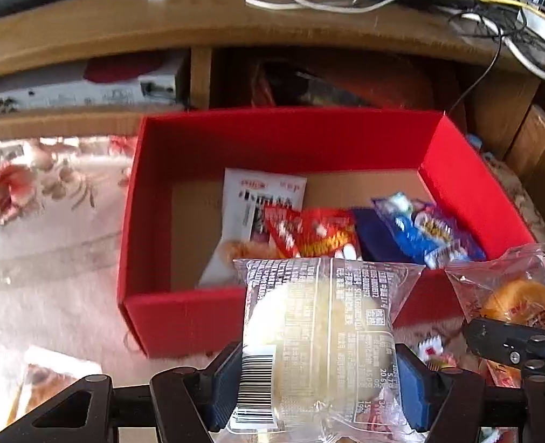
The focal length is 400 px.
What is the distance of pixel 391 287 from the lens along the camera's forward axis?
0.477 ft

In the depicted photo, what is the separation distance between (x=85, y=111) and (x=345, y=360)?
0.35m

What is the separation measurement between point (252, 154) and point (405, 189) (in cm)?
15.0

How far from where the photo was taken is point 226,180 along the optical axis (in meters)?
0.34

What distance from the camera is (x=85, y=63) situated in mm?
398

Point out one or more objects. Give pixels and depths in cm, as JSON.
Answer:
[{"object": "pale round pastry", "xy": [318, 343], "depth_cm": 13.3}, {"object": "wooden TV stand", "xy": [161, 20], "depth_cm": 33.2}, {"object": "blue packet", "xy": [420, 230], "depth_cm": 30.0}, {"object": "red packet", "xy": [318, 233], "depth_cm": 29.3}, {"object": "white packet", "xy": [264, 198], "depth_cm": 32.9}, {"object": "red box", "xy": [269, 144], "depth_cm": 35.6}]

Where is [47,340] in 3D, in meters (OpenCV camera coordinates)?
(-0.163, 0.079, 0.246)

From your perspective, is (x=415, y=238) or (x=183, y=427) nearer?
(x=183, y=427)

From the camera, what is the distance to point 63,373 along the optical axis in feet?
0.70

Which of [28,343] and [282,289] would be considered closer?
[282,289]

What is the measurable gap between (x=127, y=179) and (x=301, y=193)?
6.58 inches

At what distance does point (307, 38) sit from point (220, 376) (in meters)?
0.31

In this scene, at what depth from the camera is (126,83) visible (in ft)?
1.25

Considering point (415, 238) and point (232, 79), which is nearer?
point (415, 238)

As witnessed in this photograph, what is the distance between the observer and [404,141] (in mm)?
376

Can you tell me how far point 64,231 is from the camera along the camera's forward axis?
1.040 ft

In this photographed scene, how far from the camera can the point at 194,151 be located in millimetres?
348

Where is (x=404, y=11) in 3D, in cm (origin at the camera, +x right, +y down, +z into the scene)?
(14.6, -25.2, 41.1)
